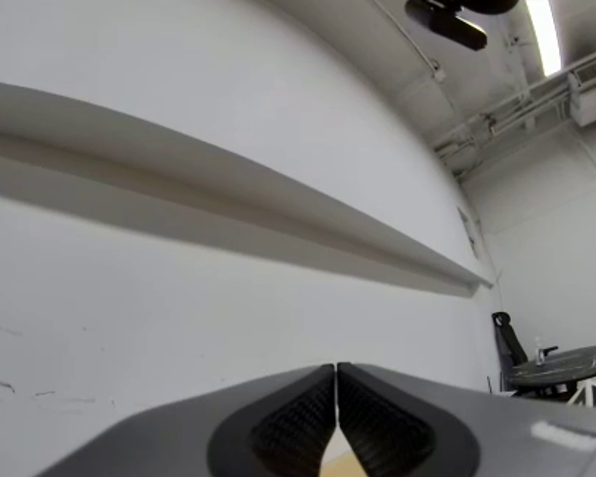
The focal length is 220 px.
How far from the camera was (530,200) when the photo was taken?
187.1 centimetres

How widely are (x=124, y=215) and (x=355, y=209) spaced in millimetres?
613

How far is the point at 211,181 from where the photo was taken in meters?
0.556

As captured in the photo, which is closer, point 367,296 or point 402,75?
point 367,296

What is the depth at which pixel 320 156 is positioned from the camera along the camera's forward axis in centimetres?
66.9

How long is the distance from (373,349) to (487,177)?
3177mm

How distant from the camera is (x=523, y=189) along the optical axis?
196.5 centimetres

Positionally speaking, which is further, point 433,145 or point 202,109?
point 433,145

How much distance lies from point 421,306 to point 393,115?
1525 millimetres

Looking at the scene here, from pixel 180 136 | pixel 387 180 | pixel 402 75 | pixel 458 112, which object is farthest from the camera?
pixel 458 112

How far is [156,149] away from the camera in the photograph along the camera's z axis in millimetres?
445

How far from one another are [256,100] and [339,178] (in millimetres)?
341

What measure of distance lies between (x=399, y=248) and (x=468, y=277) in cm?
116.6

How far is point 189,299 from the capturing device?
45.6cm

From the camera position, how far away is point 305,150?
634mm

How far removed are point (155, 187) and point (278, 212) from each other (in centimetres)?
35.1

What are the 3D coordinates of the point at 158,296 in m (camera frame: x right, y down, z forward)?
(-0.295, 0.116, 0.421)

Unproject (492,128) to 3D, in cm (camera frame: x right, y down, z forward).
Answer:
(222.0, -136.4, 189.4)

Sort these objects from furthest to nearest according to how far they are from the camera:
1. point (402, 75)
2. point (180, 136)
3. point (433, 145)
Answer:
point (433, 145) → point (402, 75) → point (180, 136)

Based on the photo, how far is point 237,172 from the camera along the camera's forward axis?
1.740ft

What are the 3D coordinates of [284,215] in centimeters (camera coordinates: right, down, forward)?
(-4.3, -7.4, 71.3)

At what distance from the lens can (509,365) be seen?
134.8cm

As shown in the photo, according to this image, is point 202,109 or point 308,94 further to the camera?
point 308,94
